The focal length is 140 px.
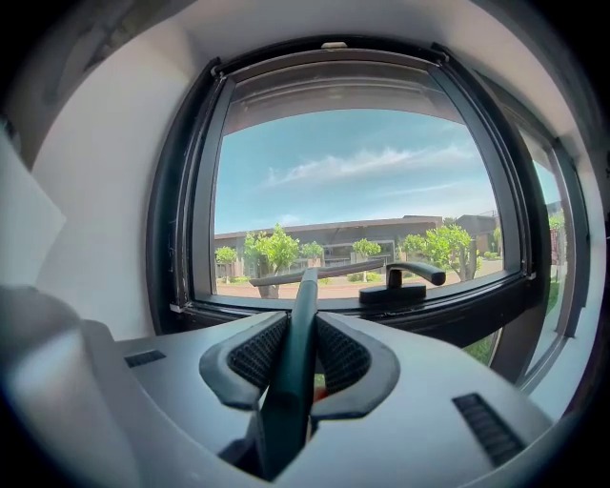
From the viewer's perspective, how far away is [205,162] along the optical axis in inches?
11.58

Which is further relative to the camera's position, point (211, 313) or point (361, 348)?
point (211, 313)

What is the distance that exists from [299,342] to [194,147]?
0.425 m

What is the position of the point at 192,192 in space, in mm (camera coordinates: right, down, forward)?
(-244, -109, 266)

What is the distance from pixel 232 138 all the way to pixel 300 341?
0.517m

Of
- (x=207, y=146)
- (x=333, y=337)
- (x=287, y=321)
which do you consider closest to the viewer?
(x=333, y=337)

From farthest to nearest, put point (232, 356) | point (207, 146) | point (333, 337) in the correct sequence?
point (207, 146) > point (333, 337) > point (232, 356)

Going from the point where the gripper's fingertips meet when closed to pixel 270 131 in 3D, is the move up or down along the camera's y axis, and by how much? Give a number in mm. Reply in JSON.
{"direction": "up", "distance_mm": 378}

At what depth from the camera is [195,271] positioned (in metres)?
0.265

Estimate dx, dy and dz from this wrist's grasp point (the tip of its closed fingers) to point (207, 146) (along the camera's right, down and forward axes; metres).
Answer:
(-0.238, -0.299, 0.186)

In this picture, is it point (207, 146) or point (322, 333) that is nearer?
point (322, 333)

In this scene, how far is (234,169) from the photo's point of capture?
36.0cm

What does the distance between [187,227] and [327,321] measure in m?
0.318

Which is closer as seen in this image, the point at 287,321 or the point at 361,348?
the point at 361,348

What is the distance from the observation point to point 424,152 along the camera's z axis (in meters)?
0.310

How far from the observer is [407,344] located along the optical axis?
4.9cm

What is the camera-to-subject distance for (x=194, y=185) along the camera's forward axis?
0.271m

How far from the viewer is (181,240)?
24.2cm

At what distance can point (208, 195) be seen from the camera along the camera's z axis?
12.27 inches

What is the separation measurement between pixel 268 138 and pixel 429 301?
0.525 meters

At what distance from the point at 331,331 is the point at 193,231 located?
0.324 m

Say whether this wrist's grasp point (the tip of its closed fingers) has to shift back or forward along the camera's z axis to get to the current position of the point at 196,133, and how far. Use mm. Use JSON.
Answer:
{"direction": "forward", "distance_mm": 152}

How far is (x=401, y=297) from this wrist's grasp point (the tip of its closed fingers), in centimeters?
17.5

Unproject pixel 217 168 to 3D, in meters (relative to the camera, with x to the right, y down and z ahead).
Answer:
(-0.232, -0.202, 0.340)

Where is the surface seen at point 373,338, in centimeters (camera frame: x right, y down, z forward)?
(3.5, 4.8, 5.9)

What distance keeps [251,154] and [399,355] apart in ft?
1.531

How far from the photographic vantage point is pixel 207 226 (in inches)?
12.15
